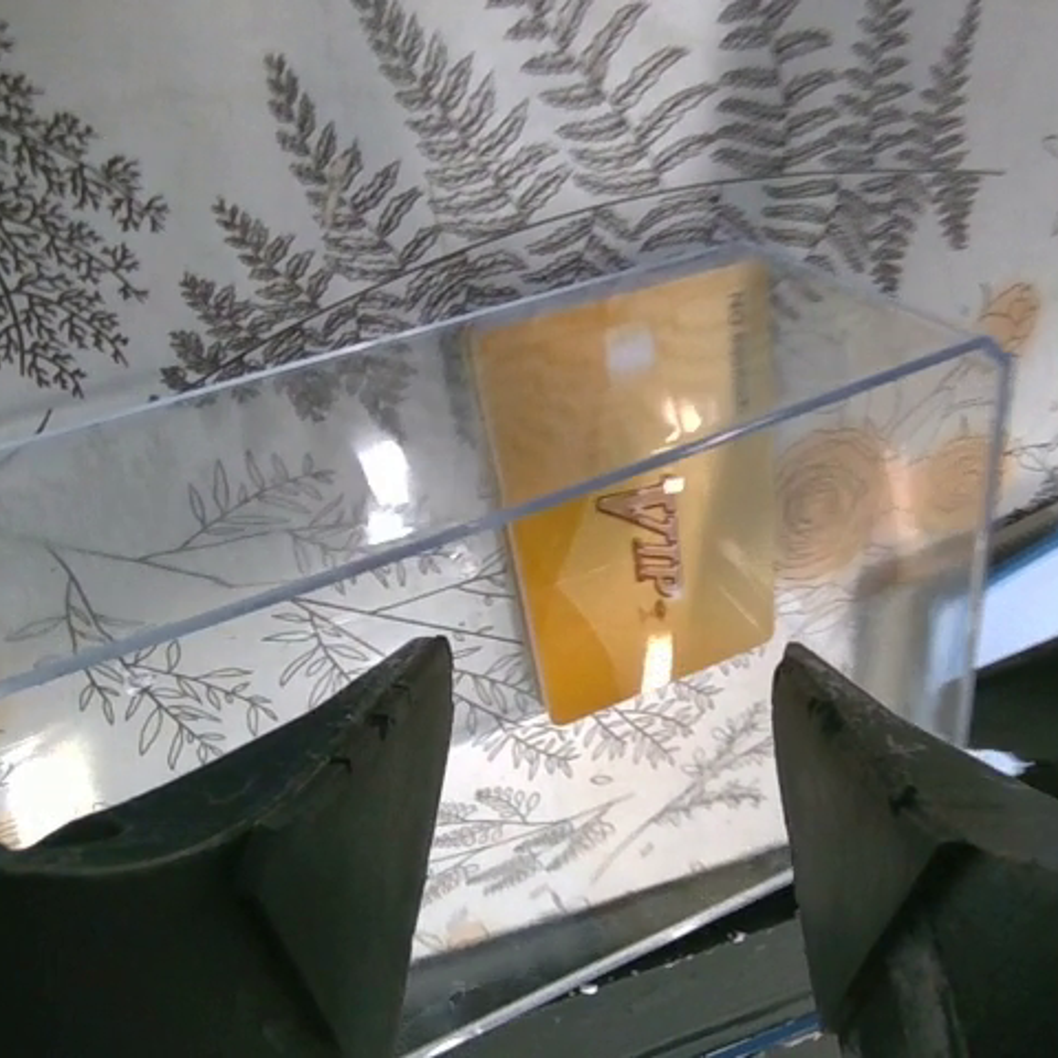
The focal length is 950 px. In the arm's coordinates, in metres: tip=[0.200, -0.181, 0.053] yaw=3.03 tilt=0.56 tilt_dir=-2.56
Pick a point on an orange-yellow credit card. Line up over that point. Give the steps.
Orange-yellow credit card: pixel (631, 373)
Spot straight below the gripper: (531, 562)
Error right in the picture ≈ 0.023 m
Error up in the picture ≈ 0.031 m
Picture right, in the arm's axes = (cos(yaw), sin(yaw)) = (cos(3.03), sin(3.03)) = (-0.994, 0.111)
Picture up, in the arm's axes = (-sin(yaw), cos(yaw)) = (-0.111, -0.994)
Move = error right · picture right + error up · picture up = 0.023 · (-0.994, 0.111) + 0.031 · (-0.111, -0.994) = (-0.026, -0.028) m
Target = tip + move = (0.200, -0.181) + (-0.026, -0.028) = (0.174, -0.209) m
Length of the move = √((-0.026)² + (-0.028)²) = 0.038 m
Lined up before the move (within 0.02 m)? 0.038 ≥ 0.02, so no
